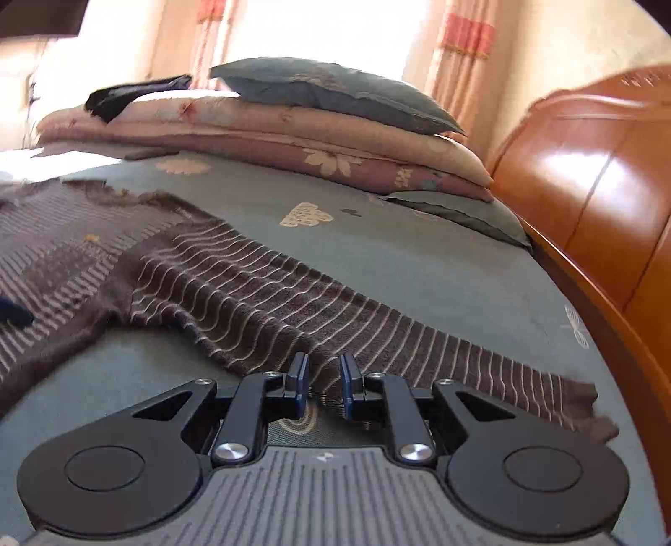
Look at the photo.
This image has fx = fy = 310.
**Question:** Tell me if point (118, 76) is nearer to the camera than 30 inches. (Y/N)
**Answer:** N

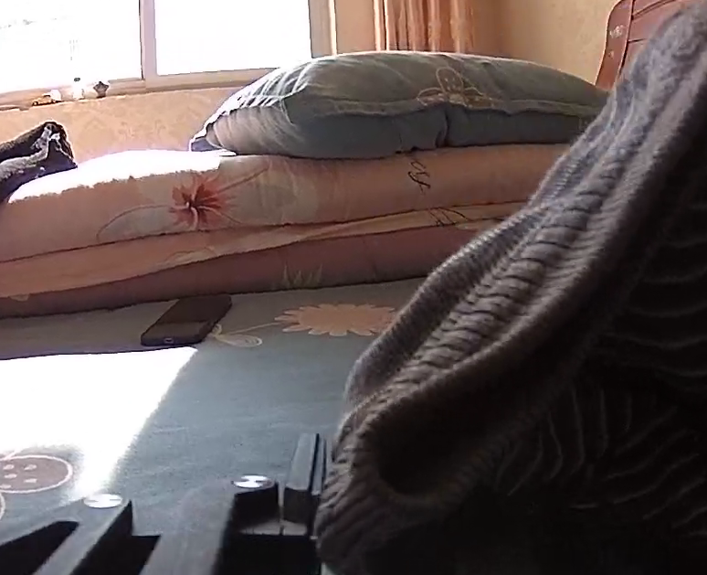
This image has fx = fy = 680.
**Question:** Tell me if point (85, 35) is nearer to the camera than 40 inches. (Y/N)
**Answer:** N

